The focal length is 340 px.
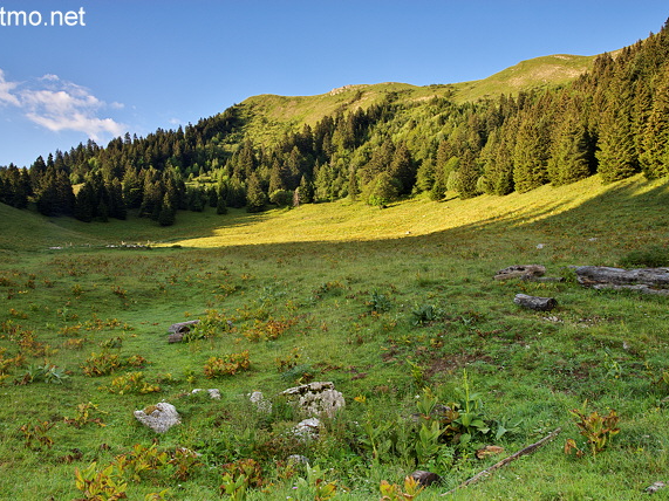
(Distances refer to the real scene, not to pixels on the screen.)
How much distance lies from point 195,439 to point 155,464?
1175 mm

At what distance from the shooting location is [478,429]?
6041mm

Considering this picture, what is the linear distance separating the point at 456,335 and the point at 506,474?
6.53 metres

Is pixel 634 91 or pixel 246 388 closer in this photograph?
pixel 246 388

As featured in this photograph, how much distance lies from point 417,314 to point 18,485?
430 inches

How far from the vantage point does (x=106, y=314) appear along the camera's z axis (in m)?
18.0

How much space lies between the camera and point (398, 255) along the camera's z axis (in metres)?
30.2

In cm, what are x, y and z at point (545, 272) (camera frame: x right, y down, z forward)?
(1058, 109, 1679)

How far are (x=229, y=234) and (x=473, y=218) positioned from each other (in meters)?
51.5

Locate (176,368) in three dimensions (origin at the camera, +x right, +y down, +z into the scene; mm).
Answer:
(-4929, 3684, 10743)

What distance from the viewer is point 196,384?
949cm

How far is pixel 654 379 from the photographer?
6563 mm

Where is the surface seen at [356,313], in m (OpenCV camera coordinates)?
(1.00, 2.78, 15.04)

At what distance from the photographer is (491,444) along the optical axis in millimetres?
5753

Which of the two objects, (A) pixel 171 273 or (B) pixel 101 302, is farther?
(A) pixel 171 273

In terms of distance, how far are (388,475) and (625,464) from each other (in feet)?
10.4

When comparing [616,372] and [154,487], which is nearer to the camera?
[154,487]

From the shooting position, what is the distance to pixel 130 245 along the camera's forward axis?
57442 millimetres

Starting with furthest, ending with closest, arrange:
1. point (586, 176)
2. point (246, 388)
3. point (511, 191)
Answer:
point (511, 191) → point (586, 176) → point (246, 388)

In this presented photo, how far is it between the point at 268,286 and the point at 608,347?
18.3 m

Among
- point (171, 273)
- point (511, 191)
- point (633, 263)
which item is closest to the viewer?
point (633, 263)

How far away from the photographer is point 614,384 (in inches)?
270

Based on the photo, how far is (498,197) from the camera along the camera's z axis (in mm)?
72993
